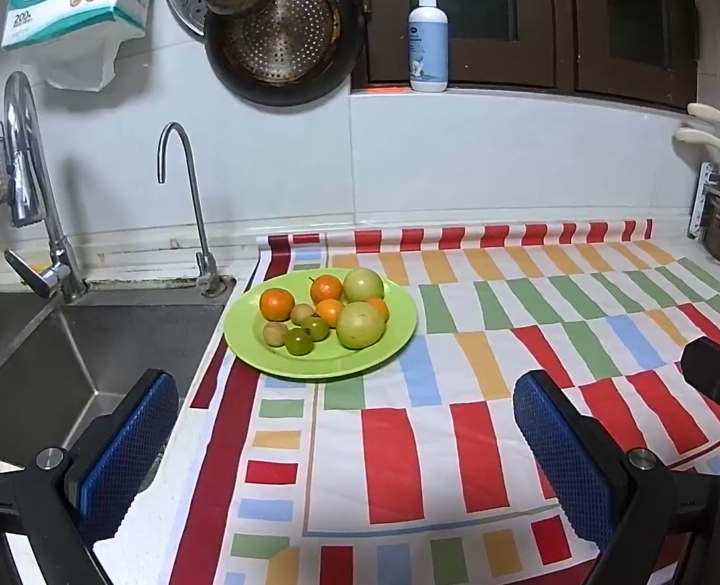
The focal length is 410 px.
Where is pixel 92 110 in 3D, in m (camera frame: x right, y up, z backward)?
(-0.442, 0.293, -0.519)

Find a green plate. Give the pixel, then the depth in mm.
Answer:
[391,336], 430 mm

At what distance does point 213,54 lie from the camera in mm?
475

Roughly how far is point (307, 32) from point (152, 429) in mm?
525

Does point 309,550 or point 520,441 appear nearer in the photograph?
point 309,550

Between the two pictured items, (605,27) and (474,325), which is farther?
(605,27)

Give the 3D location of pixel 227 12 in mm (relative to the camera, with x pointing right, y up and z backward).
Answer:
(-166, 348, -404)

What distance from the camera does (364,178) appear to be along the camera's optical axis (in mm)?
611

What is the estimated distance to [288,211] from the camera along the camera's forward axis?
0.632 m

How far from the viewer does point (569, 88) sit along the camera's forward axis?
0.601 meters

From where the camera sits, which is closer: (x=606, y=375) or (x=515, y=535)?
(x=515, y=535)

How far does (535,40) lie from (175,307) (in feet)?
2.413

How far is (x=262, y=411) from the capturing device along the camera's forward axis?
35.7 centimetres

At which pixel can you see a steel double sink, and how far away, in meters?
(37, 355), 0.494 meters

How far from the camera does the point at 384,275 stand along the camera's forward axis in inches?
22.83

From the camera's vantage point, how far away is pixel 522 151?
0.595 metres

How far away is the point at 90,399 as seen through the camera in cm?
61.9

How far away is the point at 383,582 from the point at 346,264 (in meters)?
0.466

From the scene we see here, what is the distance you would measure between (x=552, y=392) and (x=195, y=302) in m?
0.554
